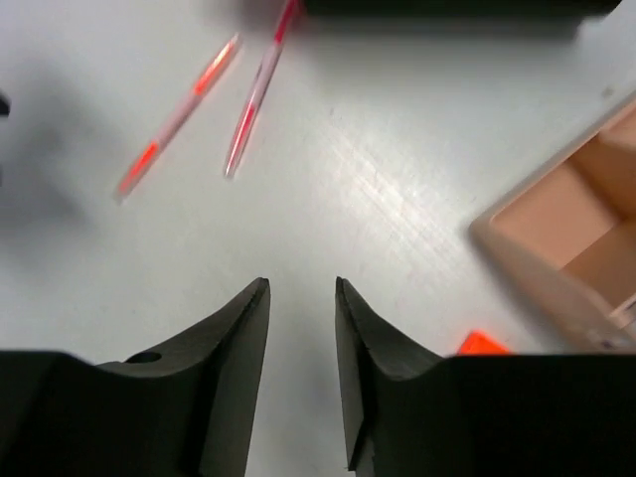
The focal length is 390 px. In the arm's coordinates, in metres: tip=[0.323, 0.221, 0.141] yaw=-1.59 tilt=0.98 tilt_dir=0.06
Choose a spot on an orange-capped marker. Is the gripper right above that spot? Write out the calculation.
Orange-capped marker: at (224, 57)
Going straight down, the gripper lands at: (329, 283)
Error right in the image ≈ -0.079 m
Error up in the image ≈ 0.169 m
Image right, in the arm's axes = (cos(yaw), sin(yaw)) = (cos(-1.59), sin(-1.59)) = (-0.019, -1.000)
Image up, in the arm's axes = (-sin(yaw), cos(yaw)) = (1.000, -0.019)
Move = error right × image right + error up × image up = -0.079 × (-0.019, -1.000) + 0.169 × (1.000, -0.019) = (0.171, 0.076) m
New position = tip + move = (0.323, 0.221) + (0.171, 0.076) = (0.494, 0.297) m
Length of the move = √(0.171² + 0.076²) = 0.187 m
Lined up (within 0.02 m)? 0.187 ≥ 0.02, so no
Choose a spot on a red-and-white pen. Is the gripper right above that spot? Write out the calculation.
Red-and-white pen: at (268, 65)
Going straight down, the gripper lands at: (329, 283)
Error right in the image ≈ -0.045 m
Error up in the image ≈ 0.159 m
Image right, in the arm's axes = (cos(yaw), sin(yaw)) = (cos(-1.59), sin(-1.59)) = (-0.019, -1.000)
Image up, in the arm's axes = (-sin(yaw), cos(yaw)) = (1.000, -0.019)
Move = error right × image right + error up × image up = -0.045 × (-0.019, -1.000) + 0.159 × (1.000, -0.019) = (0.160, 0.042) m
New position = tip + move = (0.323, 0.221) + (0.160, 0.042) = (0.483, 0.263) m
Length of the move = √(0.160² + 0.042²) = 0.165 m
Lined up (within 0.02 m)? 0.165 ≥ 0.02, so no
